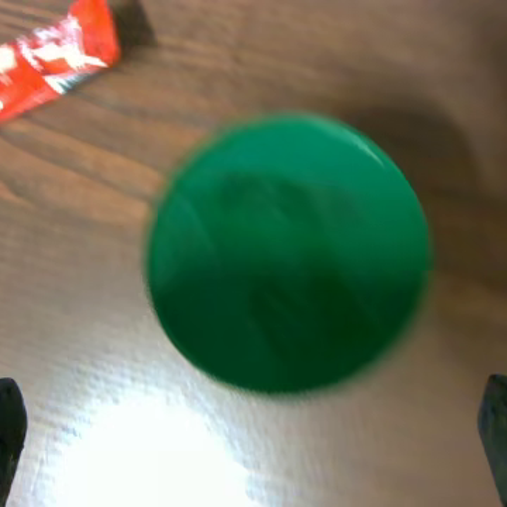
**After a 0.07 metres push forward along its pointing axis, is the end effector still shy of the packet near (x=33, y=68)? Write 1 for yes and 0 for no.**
1

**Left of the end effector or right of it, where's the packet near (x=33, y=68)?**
Left.

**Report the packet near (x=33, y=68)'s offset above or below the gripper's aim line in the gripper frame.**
0.062 metres up.

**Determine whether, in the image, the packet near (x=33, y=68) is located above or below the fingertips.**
Above.

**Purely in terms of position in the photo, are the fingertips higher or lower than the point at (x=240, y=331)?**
Lower.

